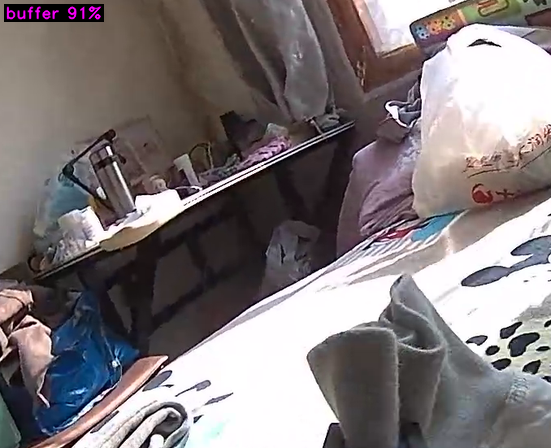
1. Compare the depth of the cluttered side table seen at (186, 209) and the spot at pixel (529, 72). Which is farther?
cluttered side table seen at (186, 209)
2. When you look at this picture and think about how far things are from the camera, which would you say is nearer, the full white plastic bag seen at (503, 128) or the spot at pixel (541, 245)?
spot at pixel (541, 245)
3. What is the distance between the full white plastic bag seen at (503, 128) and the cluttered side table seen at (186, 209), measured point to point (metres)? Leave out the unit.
0.74
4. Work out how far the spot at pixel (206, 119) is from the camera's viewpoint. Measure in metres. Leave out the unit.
2.29
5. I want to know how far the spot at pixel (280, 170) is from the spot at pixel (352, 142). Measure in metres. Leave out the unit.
0.33
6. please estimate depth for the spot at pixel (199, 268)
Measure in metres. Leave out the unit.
2.16
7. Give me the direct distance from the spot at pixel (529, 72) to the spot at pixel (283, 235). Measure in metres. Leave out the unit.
1.04
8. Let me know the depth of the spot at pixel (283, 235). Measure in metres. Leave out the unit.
1.90
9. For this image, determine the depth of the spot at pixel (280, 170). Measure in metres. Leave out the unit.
2.16
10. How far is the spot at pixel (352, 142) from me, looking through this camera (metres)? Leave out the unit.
1.93
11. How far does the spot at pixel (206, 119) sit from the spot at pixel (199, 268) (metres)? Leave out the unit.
0.57
